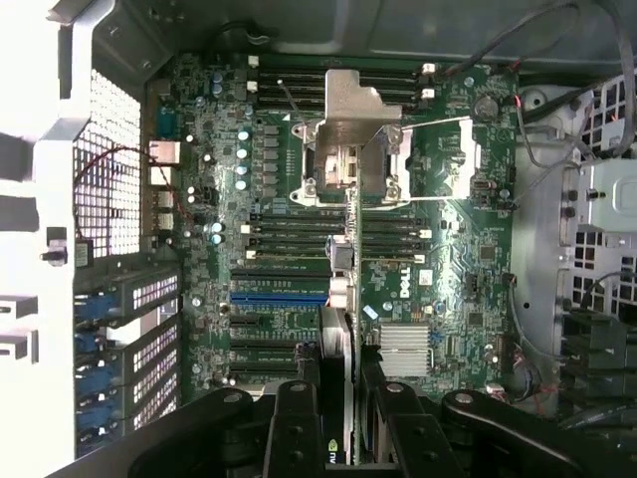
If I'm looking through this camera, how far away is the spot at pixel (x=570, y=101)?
0.350 metres.

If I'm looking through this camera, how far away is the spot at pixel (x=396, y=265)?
0.336 metres.

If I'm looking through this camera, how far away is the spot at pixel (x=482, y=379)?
0.343 metres.

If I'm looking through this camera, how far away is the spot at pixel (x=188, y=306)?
0.338 metres.

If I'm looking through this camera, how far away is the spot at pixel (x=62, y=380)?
0.187 metres.

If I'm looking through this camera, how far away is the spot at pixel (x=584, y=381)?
0.278 metres.

